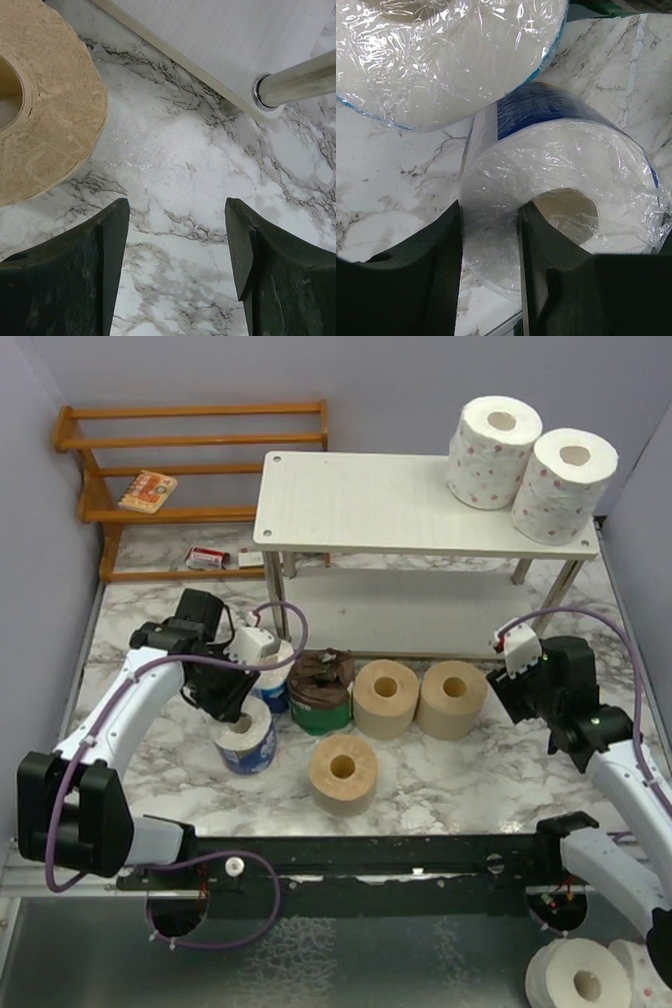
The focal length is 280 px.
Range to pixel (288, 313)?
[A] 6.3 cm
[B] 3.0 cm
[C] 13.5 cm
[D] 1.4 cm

[A] 6.3 cm

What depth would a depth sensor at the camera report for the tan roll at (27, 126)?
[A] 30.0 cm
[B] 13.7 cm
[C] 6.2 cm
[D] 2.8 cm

[B] 13.7 cm

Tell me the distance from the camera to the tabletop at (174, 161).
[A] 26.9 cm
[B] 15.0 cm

[A] 26.9 cm

